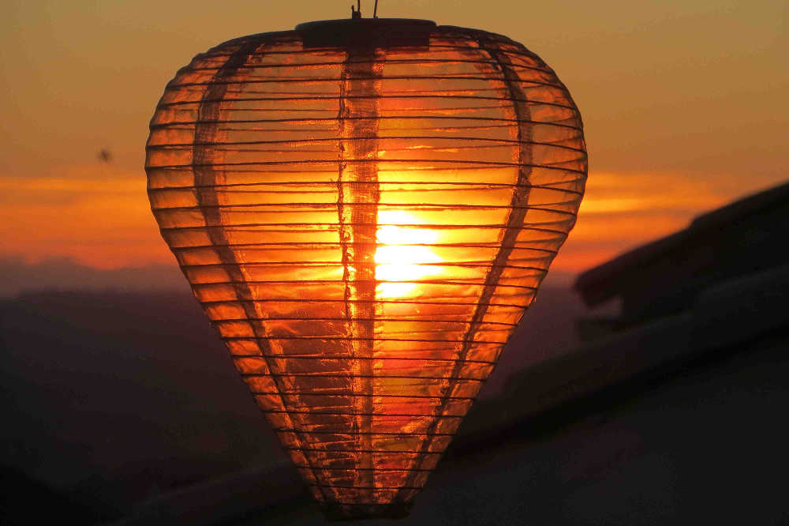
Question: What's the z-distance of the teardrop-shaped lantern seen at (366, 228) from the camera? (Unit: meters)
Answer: 1.067 metres.

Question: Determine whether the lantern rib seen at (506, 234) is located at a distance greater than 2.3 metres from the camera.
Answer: No.

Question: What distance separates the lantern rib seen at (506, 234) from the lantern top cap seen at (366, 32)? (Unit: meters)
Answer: 0.147 metres.

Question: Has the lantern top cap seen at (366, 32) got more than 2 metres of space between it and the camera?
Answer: No.

